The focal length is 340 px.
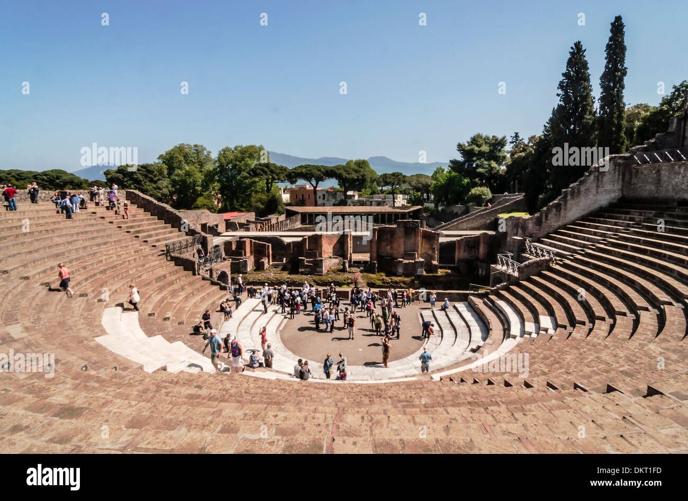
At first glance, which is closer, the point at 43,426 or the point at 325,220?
the point at 43,426

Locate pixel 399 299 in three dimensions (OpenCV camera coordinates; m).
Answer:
(3.17, 2.79, 19.66)

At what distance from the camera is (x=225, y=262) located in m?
21.0

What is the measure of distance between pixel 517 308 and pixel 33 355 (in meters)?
15.3

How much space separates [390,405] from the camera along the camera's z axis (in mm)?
6383

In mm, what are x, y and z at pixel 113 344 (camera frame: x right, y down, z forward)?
(-5921, 2420, 8812)

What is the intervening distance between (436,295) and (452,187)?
92.2 ft

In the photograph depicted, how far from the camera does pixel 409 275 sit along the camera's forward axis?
2266 cm

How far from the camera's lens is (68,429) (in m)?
4.15

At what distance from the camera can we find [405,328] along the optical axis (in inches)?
626

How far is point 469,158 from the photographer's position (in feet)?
148

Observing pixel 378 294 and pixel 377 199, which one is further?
pixel 377 199

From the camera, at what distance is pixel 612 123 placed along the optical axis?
24234 millimetres

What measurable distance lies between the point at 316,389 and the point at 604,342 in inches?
292

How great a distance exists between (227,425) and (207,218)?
1079 inches

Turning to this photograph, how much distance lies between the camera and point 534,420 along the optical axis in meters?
5.00

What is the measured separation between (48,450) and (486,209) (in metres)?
35.4

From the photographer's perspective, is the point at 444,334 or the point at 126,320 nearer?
the point at 126,320

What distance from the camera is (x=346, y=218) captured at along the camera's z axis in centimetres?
4366

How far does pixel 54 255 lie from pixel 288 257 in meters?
14.0

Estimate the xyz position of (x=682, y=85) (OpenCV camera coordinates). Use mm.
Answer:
(23739, -11545, 24062)

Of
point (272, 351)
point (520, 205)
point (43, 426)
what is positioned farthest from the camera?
point (520, 205)

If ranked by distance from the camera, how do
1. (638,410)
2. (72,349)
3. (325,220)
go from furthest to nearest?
(325,220) → (72,349) → (638,410)
